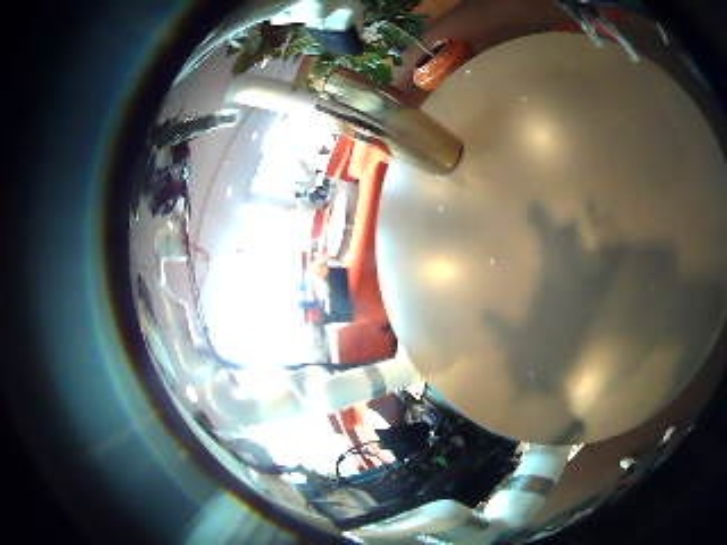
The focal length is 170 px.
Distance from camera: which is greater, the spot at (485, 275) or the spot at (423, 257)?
the spot at (423, 257)

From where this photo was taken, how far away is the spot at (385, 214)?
about 52.7 centimetres

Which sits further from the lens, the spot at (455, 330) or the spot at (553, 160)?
the spot at (455, 330)

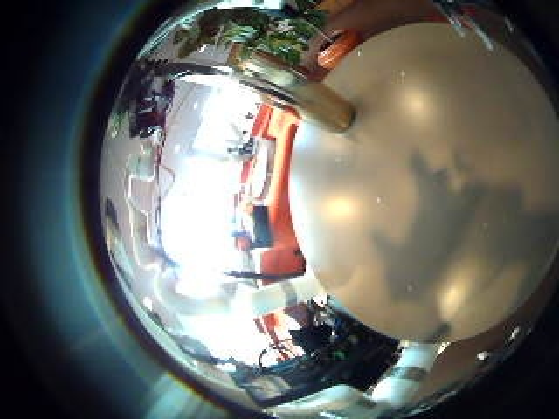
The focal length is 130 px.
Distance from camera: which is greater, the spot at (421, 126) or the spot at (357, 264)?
the spot at (357, 264)

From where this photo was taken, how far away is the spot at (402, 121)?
about 23.7 centimetres

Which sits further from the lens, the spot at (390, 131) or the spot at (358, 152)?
the spot at (358, 152)

